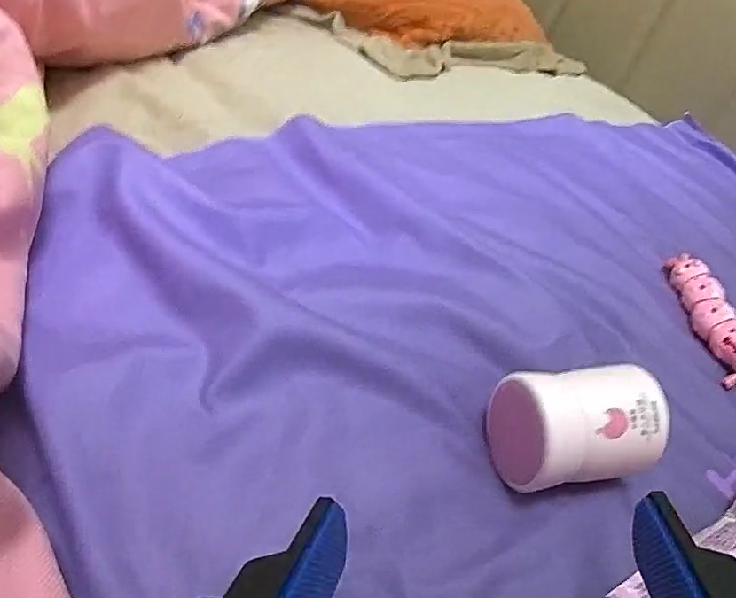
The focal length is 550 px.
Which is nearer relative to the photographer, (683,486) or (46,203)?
(683,486)

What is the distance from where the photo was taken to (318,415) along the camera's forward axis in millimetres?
212

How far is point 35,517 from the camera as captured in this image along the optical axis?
0.451 ft

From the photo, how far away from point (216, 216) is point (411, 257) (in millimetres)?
111

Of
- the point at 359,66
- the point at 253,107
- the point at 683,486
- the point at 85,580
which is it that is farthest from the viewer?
the point at 359,66

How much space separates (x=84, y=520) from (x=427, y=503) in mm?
127

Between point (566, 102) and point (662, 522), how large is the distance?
71.8 cm

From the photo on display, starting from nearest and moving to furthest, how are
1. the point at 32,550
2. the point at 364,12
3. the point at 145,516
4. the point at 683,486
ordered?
the point at 32,550
the point at 145,516
the point at 683,486
the point at 364,12

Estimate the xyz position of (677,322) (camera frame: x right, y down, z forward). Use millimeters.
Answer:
(208, 12, 327)

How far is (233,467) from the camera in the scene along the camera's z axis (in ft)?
0.61

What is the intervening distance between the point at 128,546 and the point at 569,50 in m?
1.06

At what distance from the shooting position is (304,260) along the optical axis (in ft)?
0.93

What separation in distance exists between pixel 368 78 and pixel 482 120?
13.2 cm

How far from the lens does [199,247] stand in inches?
10.13

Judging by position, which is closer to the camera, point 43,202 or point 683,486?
point 683,486

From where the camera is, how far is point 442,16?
671mm

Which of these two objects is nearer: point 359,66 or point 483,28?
point 359,66

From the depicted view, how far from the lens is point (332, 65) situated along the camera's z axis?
0.57m

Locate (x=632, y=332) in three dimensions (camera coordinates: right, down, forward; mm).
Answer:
(160, 18, 302)

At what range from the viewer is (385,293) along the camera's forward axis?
276 mm

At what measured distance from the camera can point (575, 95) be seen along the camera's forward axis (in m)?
0.74

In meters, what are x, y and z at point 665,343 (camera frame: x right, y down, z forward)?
(0.185, 0.024, 0.303)

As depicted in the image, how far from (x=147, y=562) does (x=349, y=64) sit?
555 mm
